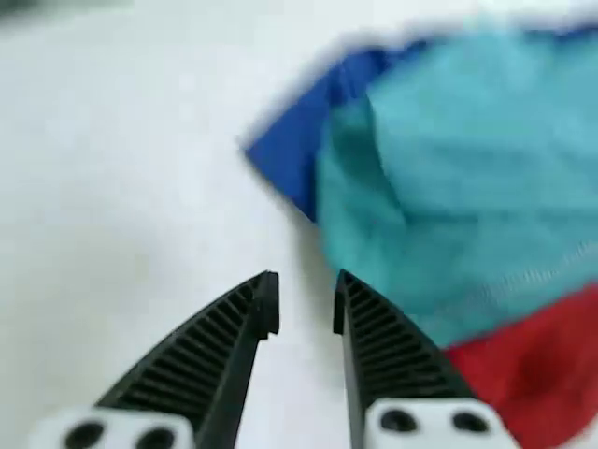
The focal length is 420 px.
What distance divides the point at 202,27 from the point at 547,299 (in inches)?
14.69

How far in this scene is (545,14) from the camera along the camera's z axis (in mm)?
353

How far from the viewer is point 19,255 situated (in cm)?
35.6

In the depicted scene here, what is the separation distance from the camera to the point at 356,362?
91 millimetres

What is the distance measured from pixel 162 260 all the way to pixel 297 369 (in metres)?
0.135

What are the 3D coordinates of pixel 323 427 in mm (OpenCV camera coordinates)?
(17, 136, 284)

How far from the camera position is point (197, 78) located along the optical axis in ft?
1.288

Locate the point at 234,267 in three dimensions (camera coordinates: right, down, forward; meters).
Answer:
(-0.050, 0.033, 0.324)

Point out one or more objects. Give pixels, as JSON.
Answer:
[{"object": "teal shirt", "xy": [467, 167]}]

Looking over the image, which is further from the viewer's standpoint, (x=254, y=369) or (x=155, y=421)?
(x=254, y=369)

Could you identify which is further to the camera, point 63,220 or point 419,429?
point 63,220

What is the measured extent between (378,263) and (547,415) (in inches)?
5.04

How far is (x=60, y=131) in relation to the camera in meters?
0.396

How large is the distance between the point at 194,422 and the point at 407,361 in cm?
4.5

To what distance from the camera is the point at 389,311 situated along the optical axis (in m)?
0.109

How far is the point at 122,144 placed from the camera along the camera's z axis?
0.379 meters

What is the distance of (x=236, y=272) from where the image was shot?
0.322 m
